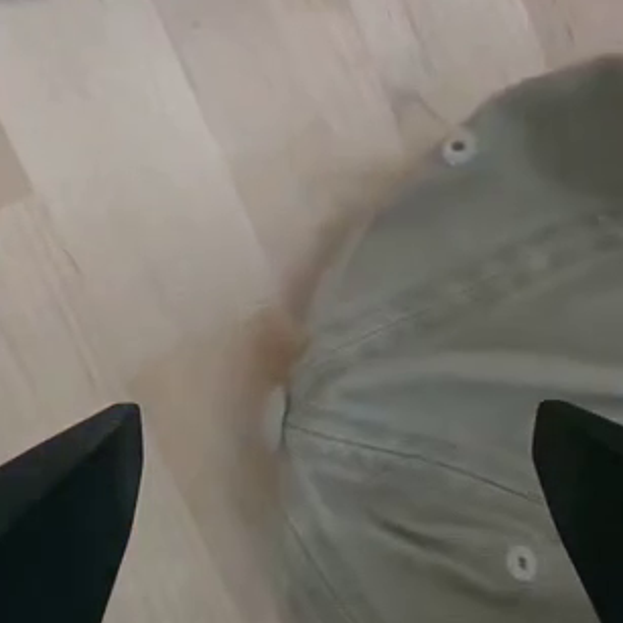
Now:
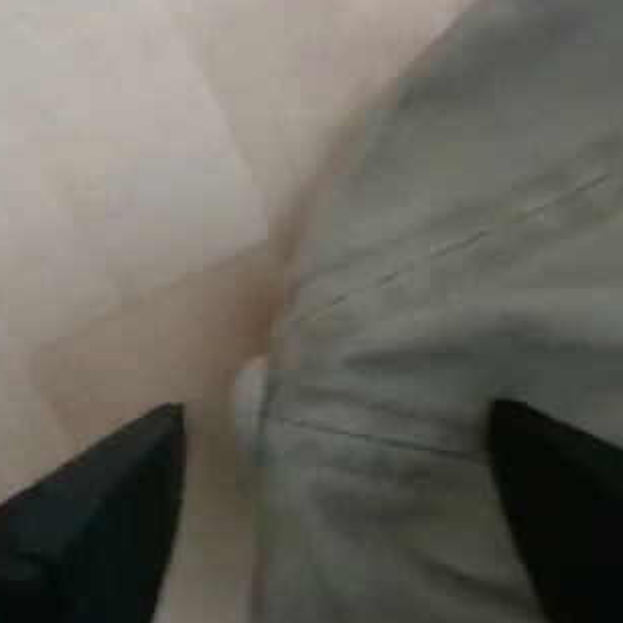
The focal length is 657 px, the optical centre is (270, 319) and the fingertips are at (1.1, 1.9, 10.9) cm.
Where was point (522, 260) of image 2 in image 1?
[449, 326]
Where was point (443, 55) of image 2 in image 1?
[399, 197]
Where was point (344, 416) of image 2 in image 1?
[334, 427]
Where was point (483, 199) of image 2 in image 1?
[425, 285]
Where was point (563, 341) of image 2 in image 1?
[467, 381]
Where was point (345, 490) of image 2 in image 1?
[335, 476]
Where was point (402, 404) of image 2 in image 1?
[371, 421]
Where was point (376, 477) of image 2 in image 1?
[354, 469]
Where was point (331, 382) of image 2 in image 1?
[327, 405]
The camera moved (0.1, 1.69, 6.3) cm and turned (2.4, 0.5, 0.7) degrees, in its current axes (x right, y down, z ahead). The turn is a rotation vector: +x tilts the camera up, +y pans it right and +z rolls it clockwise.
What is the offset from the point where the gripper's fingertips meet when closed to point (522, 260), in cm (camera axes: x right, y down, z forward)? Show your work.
In image 1: (449, 326)
Lens distortion: small
Corrected for the turn = (449, 326) rotated by (-2.4, -0.5, -0.7) degrees = (443, 351)
Parallax in y = 351 − 260 = 91 px
Pixels from centre = 351 − 319 = 32 px
Depth = (focal length × move down − pixels from centre × move ahead) / parallax = (657 × 1.69 − 32 × 6.3) / 91 = (1110.33 − 201.6) / 91 = 908.73 / 91 = 10.0 cm
Right of the camera = (x − centre x) × depth / focal length = (522 − 270) × 10.0 / 657 = 3.8 cm
Down from the camera = (y − centre y) × depth / focal length = (260 − 319) × 10.0 / 657 = -0.9 cm
Offset = (right, down, depth) − fingertips = (3.8, -0.9, 10.0) − (1.1, 1.9, 10.9) = (2.7, -2.8, -0.9) cm
Between the fingers? no
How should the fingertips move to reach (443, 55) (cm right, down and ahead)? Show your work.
In image 1: (399, 197)
Lens distortion: small
Corrected for the turn = (399, 197) rotated by (-2.4, -0.5, -0.7) degrees = (391, 224)
Parallax in y = 224 − 55 = 169 px
Pixels from centre = 224 − 319 = -95 px
Depth = (focal length × move down − pixels from centre × move ahead) / parallax = (657 × 1.69 − (-95) × 6.3) / 169 = (1110.33 − (-598.5)) / 169 = 1708.83 / 169 = 10.1 cm
Right of the camera = (x − centre x) × depth / focal length = (443 − 270) × 10.1 / 657 = 2.7 cm
Down from the camera = (y − centre y) × depth / focal length = (55 − 319) × 10.1 / 657 = -4.1 cm
Offset = (right, down, depth) − fingertips = (2.7, -4.1, 10.1) − (1.1, 1.9, 10.9) = (1.6, -6.0, -0.8) cm
Between the fingers? no
